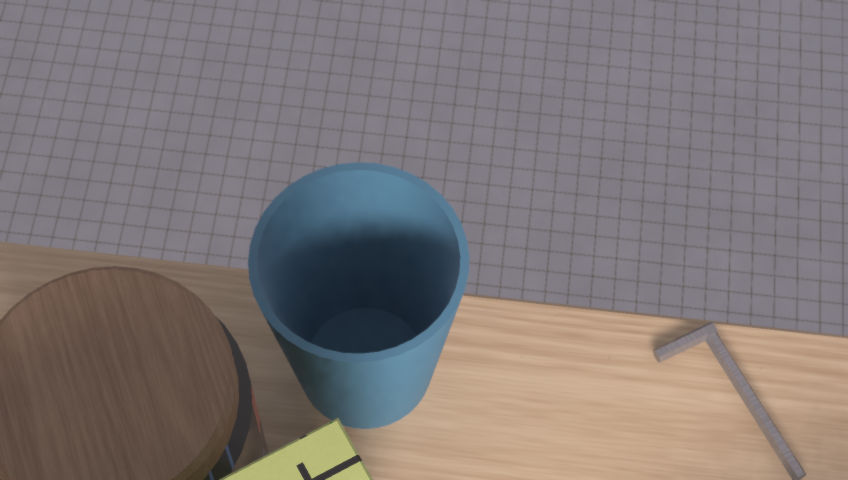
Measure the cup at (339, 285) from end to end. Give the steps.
True size ≈ 7.1 cm
Edge pixels: (249, 251), (450, 327)
Size in pixels = √((450 − 249)² + (327 − 251)²) = 215 px
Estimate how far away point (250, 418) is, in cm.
46.8
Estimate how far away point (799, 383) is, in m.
0.596
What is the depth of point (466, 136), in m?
1.597
